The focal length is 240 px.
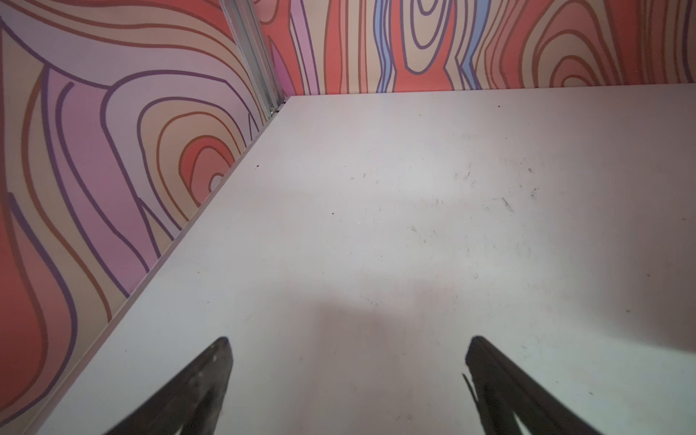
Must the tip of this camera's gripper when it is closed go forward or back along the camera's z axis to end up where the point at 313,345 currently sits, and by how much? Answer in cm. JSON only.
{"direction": "forward", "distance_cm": 7.5}

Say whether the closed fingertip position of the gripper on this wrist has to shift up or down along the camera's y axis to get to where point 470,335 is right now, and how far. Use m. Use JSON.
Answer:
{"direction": "down", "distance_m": 0.024}

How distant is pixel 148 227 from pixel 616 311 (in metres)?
0.43

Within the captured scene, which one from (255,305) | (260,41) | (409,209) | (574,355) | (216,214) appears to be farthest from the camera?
(260,41)

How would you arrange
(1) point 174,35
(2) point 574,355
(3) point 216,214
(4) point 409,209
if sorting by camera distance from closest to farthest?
1. (2) point 574,355
2. (4) point 409,209
3. (3) point 216,214
4. (1) point 174,35

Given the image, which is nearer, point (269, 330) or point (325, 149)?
point (269, 330)

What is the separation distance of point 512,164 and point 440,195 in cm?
8.5

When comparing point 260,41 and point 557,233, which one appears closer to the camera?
point 557,233

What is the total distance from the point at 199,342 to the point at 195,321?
1.8cm

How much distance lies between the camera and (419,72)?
1.279 ft

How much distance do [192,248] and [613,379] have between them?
32.9cm

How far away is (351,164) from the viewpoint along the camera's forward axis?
29.1 cm

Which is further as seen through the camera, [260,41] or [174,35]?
[260,41]

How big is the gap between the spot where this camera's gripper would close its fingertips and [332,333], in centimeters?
8.5

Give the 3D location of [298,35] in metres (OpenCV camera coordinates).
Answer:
(-0.082, -0.271, 0.393)

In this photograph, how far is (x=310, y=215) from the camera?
24.9 centimetres

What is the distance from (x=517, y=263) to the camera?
0.610 ft

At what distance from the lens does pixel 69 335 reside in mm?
221

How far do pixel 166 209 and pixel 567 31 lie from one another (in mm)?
556

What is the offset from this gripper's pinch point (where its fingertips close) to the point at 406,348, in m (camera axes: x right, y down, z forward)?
(0.038, 0.033, 0.066)

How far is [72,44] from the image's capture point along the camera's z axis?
0.21m

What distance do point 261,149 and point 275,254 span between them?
17.4 centimetres

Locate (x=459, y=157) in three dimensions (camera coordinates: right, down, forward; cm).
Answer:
(12.2, -5.9, 27.0)

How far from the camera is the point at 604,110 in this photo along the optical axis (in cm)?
28.4

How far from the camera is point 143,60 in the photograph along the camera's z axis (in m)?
0.27

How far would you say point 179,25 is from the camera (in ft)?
0.99

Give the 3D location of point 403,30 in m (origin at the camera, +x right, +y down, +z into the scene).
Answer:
(0.079, -0.253, 0.358)
